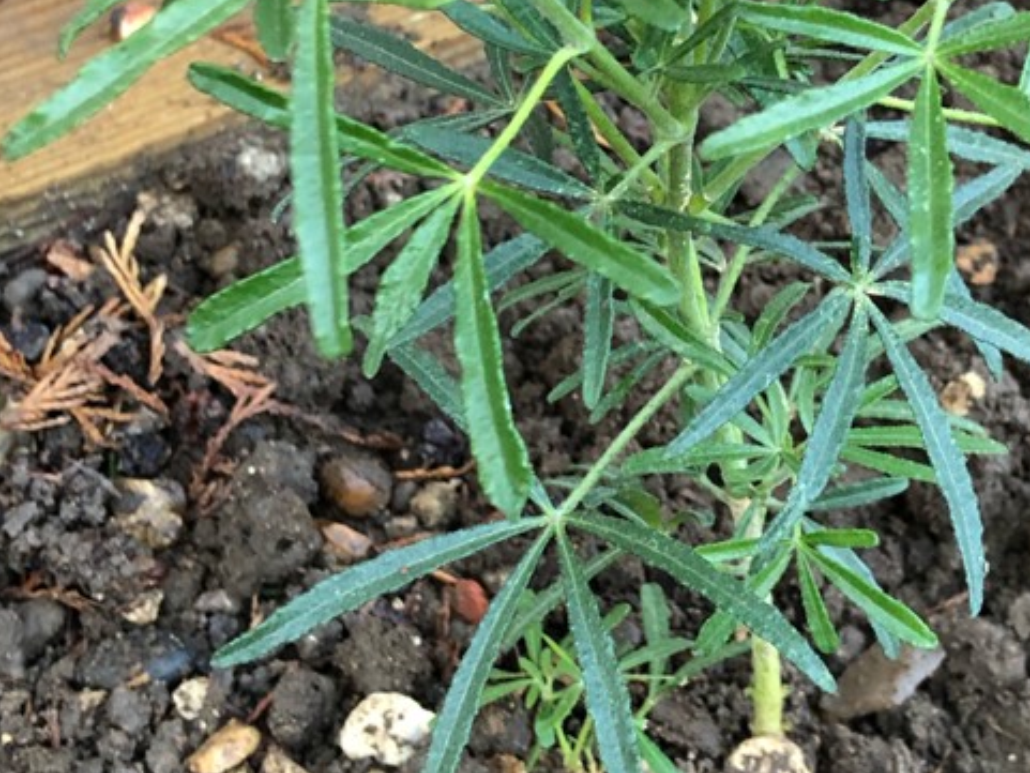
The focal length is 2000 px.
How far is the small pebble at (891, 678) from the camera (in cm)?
41.3
